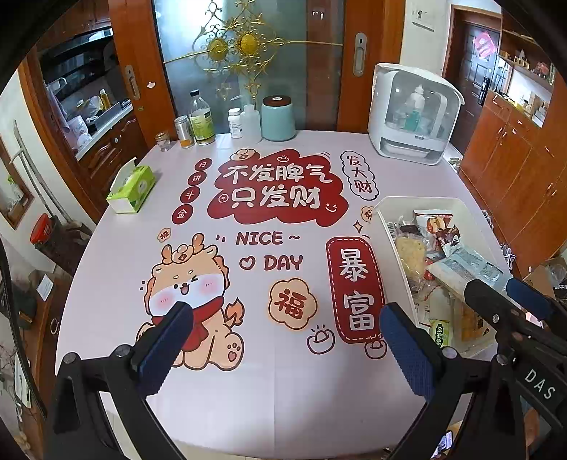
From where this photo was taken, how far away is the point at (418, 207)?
401 millimeters.
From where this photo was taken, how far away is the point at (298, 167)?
582 millimeters.
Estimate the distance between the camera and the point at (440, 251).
343 millimeters.
